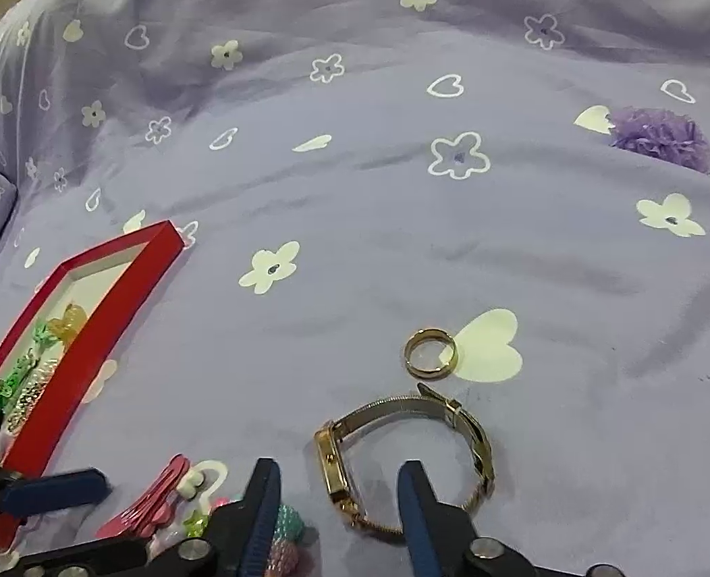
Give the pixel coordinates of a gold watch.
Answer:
[394, 459]

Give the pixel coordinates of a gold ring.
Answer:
(430, 353)

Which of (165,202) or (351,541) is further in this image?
(165,202)

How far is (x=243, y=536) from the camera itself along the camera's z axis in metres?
0.076

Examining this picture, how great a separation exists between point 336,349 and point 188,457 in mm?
88

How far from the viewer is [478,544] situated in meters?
0.071

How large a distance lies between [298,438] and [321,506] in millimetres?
34

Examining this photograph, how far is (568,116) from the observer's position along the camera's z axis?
0.299m

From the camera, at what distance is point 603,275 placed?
17.4 cm

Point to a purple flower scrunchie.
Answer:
(659,136)

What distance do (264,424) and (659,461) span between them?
0.539 ft

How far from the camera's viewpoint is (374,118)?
362 millimetres

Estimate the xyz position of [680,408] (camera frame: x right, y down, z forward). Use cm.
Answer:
(12.6, 3.9, 11.8)

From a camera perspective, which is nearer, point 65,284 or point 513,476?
point 513,476

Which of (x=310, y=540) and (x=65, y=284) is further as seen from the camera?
(x=65, y=284)

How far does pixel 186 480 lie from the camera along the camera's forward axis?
15.5 cm

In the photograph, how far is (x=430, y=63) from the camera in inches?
15.46

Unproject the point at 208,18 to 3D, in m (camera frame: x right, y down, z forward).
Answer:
(-0.185, -0.374, 0.448)

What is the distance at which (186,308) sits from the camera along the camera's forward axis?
0.876 feet

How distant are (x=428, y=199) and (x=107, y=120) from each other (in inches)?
21.00
